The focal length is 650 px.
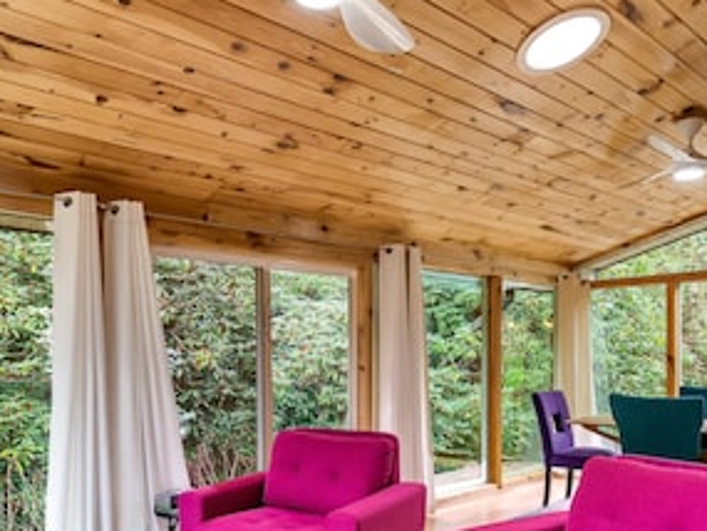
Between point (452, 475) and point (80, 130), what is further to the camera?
point (452, 475)

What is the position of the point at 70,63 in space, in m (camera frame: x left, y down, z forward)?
(1.04, -0.72, 2.47)

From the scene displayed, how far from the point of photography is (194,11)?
2.35 meters

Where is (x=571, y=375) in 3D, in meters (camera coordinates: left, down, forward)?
(-2.05, 1.09, 6.23)

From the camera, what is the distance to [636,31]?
2.98 metres

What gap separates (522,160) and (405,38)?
2120 millimetres

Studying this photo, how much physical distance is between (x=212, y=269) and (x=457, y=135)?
5.22ft

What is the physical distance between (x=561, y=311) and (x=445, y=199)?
2.53m

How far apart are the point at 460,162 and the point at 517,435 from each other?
3021 mm

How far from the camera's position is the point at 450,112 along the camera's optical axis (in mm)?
3357

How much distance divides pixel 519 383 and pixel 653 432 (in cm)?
213

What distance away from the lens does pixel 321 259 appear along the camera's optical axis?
4.43 meters

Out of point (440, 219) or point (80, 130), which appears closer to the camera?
point (80, 130)

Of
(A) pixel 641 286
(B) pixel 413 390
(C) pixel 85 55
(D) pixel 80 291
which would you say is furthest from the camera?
(A) pixel 641 286

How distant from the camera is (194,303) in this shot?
383 centimetres

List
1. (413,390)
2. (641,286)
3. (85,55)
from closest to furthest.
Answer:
(85,55) < (413,390) < (641,286)

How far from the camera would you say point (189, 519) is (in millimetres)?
2840

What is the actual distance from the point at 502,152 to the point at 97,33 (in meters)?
2.33

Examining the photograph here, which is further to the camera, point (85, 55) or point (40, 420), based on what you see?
point (40, 420)

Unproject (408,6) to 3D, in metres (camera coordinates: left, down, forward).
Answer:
(-0.18, -0.90, 2.54)

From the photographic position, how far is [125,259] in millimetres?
3208

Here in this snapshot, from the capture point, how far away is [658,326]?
593 cm

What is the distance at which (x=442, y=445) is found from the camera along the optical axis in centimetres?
534
